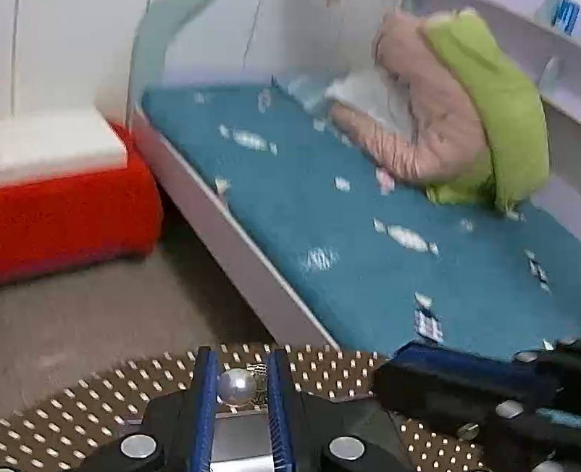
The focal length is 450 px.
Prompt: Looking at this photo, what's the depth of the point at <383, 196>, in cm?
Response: 119.5cm

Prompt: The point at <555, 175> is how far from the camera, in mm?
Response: 1458mm

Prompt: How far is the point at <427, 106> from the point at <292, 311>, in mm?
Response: 750mm

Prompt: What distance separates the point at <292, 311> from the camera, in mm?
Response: 846mm

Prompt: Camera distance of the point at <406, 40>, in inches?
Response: 48.9in

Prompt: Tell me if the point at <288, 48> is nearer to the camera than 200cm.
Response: yep

